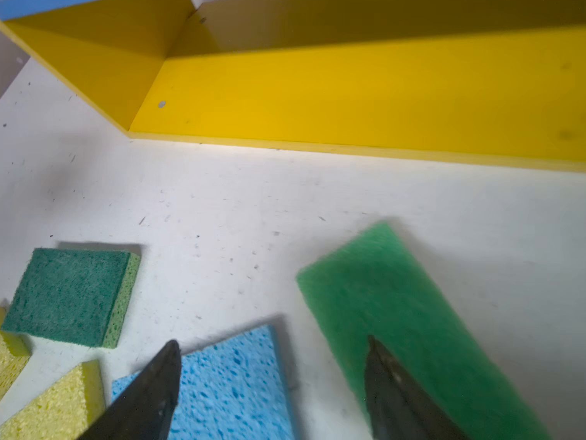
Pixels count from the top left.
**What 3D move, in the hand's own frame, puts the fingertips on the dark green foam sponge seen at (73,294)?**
Left 17.0 cm; down 7.2 cm; forward 10.1 cm

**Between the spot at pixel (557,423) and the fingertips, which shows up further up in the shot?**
The fingertips

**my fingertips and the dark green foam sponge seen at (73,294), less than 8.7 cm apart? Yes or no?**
No

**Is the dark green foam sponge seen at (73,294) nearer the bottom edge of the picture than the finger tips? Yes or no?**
No

